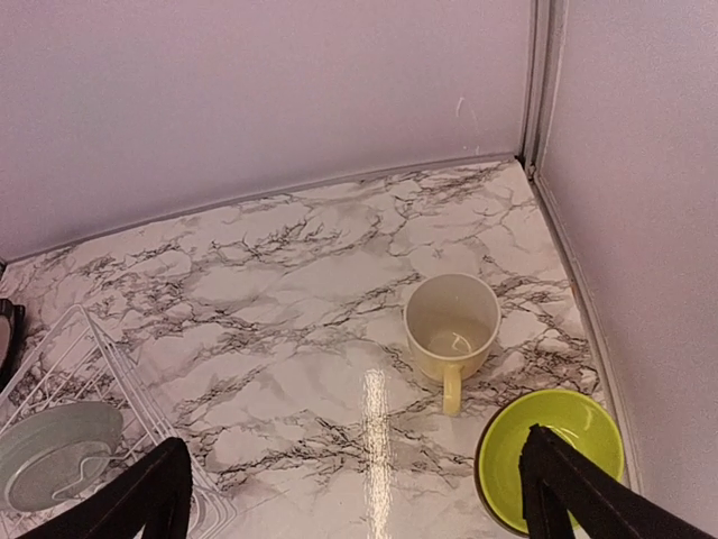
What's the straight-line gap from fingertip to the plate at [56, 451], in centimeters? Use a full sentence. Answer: The Euclidean distance from the gripper fingertips to the plate at [56, 451] is 31.1 cm.
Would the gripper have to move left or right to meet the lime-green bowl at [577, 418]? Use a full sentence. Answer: From the hand's current position, the lime-green bowl at [577, 418] is to the right.
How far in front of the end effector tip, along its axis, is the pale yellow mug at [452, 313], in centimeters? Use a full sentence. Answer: To be level with the pale yellow mug at [452, 313], the gripper must still advance 23.7 cm.
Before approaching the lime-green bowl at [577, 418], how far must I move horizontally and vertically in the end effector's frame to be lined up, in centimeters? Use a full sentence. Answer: To line the gripper up with the lime-green bowl at [577, 418] in its own frame, it should move 18.2 cm right and 13.4 cm down.
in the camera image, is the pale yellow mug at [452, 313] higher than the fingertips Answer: Yes.
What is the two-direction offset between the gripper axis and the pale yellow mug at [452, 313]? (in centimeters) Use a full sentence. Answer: The in-plane displacement from the gripper axis to the pale yellow mug at [452, 313] amounts to 9.8 cm right and 10.7 cm down.
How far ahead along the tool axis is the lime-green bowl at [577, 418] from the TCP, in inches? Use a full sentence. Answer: The axial distance from the jaws to the lime-green bowl at [577, 418] is 4.5 in.
